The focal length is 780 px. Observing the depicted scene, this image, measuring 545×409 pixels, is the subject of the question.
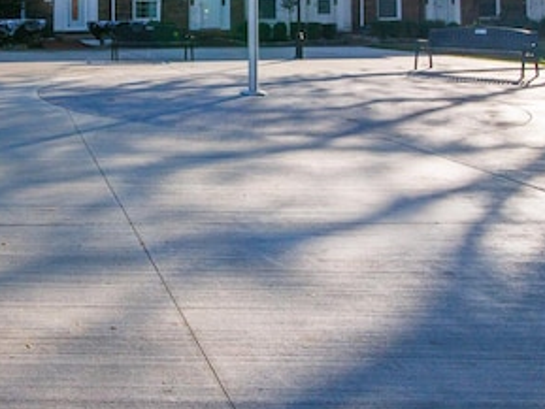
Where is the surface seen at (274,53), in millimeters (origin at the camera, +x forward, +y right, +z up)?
(25990, 58, 5074)

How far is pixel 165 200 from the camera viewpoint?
19.5 ft

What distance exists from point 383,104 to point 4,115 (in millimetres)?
5488

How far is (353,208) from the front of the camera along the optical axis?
5941mm

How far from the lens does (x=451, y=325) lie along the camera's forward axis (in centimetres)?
387

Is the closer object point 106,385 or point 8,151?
point 106,385

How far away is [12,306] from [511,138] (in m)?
6.70

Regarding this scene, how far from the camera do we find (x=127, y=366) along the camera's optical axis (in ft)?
10.7

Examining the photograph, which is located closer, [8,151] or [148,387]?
[148,387]

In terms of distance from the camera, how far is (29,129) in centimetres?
883

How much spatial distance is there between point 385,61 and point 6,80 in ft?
35.8

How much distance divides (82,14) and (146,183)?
27.1 m

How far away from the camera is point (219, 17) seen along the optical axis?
33.6m

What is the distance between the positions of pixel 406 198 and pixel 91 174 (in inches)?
105

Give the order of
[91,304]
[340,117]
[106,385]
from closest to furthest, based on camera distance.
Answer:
[106,385], [91,304], [340,117]

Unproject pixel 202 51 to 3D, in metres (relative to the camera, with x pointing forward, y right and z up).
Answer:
(25.07, -2.28, 4.99)

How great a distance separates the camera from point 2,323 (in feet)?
11.8

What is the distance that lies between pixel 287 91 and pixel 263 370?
10311mm

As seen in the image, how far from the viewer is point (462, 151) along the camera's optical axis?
827 cm

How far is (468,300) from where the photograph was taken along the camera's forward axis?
13.8 feet

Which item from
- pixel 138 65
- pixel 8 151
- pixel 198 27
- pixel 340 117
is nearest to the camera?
pixel 8 151

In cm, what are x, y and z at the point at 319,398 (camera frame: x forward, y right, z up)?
(309, 17, -73)
